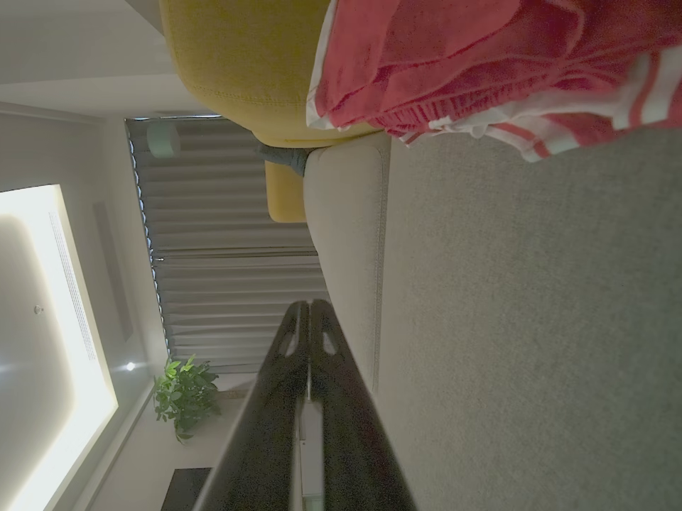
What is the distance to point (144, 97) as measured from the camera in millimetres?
2315

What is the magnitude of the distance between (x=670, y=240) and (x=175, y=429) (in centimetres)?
415.2

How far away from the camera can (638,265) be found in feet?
0.413

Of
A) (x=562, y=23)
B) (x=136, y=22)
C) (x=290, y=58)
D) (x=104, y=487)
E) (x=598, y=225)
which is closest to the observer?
(x=562, y=23)

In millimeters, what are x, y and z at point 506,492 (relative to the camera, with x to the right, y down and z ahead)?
(92, 132, 191)

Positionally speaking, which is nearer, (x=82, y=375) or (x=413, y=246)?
(x=413, y=246)

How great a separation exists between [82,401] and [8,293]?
1.243m

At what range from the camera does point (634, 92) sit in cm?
11.5

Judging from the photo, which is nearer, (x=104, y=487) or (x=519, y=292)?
(x=519, y=292)

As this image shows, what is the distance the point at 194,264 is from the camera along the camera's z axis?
12.771ft

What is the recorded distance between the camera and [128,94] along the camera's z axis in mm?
2123

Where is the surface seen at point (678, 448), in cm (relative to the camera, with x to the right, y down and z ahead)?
(10.9, 6.2, 11.3)

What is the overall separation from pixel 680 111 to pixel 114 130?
428.5cm

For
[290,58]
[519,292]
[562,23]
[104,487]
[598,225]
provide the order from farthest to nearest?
[104,487]
[290,58]
[519,292]
[598,225]
[562,23]

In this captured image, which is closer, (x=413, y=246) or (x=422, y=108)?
(x=422, y=108)

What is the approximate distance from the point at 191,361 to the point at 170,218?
1645 millimetres

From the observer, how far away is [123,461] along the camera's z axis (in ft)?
9.640

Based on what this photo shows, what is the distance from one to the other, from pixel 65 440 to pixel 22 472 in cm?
47.2

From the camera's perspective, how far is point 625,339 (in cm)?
13.0

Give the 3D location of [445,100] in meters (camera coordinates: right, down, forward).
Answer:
(0.042, -0.063, 0.151)

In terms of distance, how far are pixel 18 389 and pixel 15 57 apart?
2.059 metres

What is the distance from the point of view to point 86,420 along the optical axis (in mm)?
2768

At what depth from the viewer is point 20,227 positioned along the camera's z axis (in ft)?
7.338
